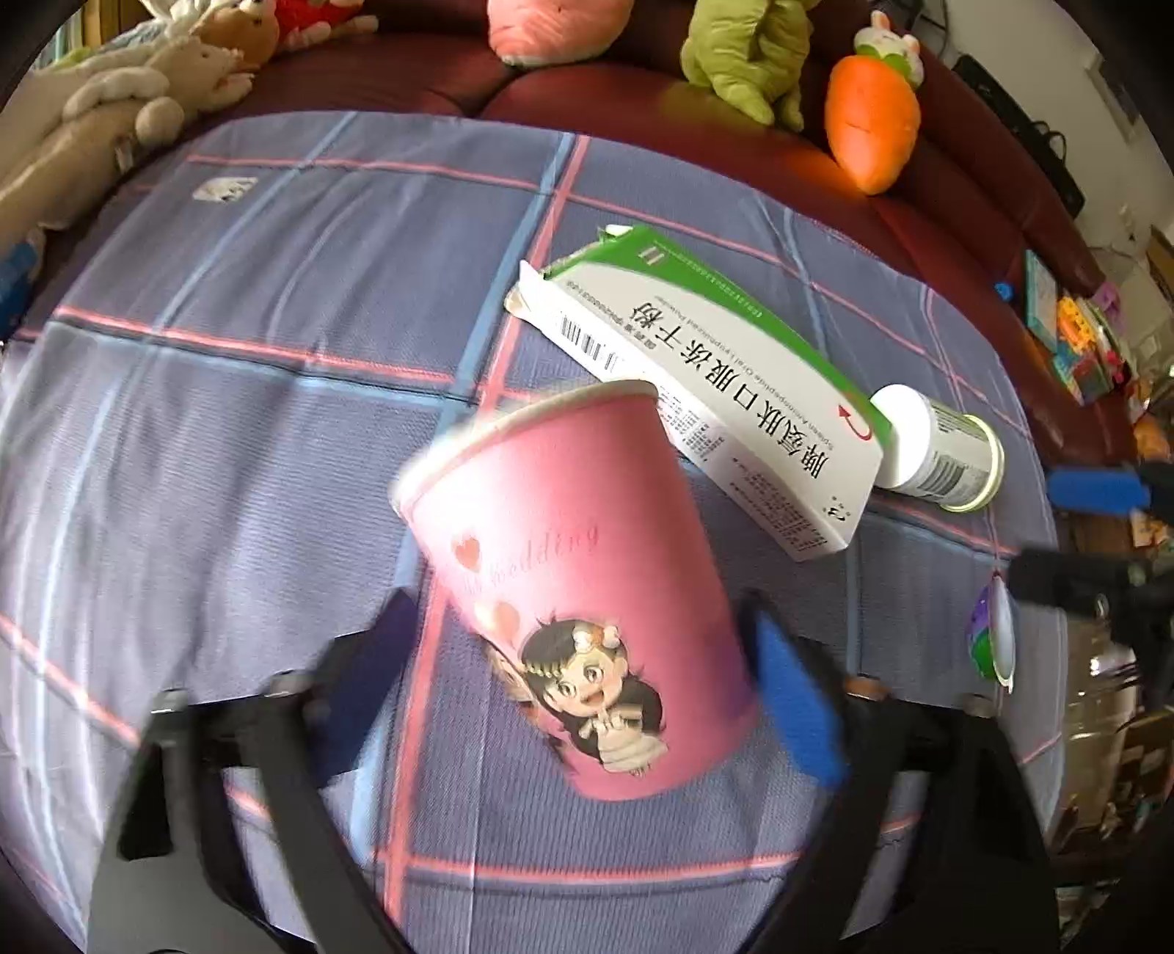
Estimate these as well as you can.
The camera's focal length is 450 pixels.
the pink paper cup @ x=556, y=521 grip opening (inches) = 2.1
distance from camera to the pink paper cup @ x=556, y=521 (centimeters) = 8.5
